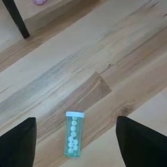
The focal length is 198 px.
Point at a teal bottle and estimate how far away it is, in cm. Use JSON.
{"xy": [72, 140], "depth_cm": 28.5}
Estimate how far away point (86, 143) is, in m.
0.294
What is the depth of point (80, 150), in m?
0.288
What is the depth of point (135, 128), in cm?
8.7
